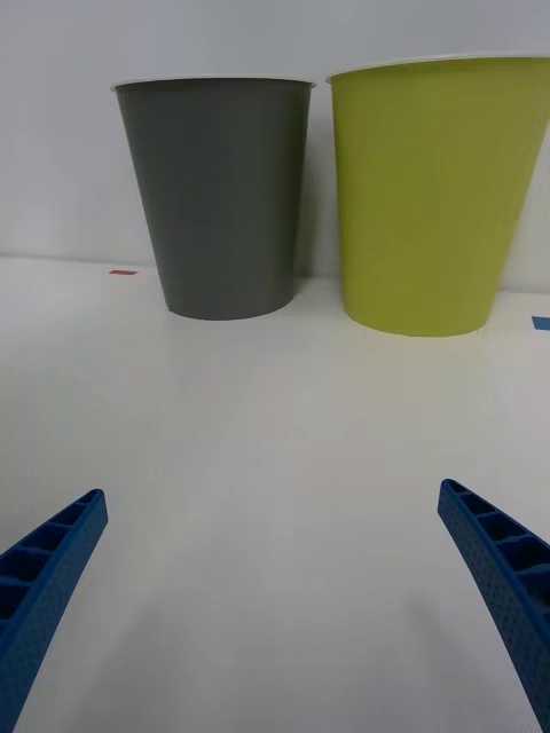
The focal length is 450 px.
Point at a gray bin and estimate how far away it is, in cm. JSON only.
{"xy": [220, 187], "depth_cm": 42.7}
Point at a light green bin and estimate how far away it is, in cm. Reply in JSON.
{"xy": [432, 187], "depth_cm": 37.6}
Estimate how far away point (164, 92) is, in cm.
38.5
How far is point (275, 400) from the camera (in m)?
0.350
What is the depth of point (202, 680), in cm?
17.0
